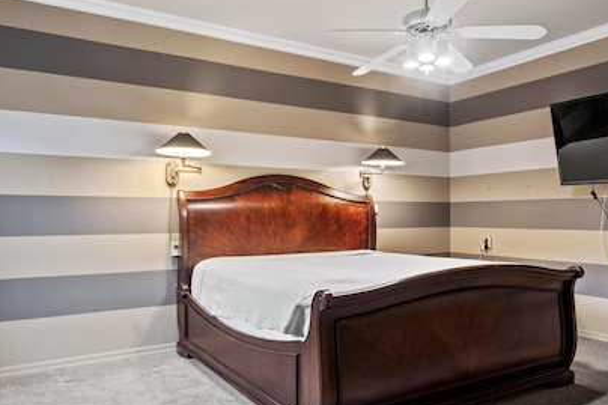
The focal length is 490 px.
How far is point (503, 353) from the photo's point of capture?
2659mm

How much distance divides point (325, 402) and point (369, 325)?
1.26ft

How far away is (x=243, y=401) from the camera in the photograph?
8.89ft

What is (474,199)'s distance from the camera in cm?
514

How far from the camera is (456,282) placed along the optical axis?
245cm

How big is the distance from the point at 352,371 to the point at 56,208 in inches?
94.8

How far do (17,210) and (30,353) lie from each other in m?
0.96

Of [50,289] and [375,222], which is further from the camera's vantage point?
[375,222]

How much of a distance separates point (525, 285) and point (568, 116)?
1947 millimetres

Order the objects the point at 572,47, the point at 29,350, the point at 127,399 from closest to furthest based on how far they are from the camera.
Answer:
the point at 127,399, the point at 29,350, the point at 572,47

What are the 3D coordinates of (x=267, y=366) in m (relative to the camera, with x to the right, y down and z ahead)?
(-0.18, 0.82, 2.42)

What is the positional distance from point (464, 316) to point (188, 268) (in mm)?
2081

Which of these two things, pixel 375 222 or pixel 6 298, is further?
pixel 375 222

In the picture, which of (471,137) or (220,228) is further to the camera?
(471,137)

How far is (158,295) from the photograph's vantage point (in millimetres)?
3751

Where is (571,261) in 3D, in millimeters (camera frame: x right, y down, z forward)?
(2329, 516, 4254)

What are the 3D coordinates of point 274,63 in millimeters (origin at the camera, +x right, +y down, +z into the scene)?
(-252, -1189, 4351)

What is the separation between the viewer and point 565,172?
4.09 metres

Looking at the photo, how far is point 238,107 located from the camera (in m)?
4.15

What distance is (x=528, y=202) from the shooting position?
4.59 m

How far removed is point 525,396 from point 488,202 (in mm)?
2576

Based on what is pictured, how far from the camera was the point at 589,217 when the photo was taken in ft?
13.5

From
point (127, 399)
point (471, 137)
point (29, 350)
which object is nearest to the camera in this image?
point (127, 399)
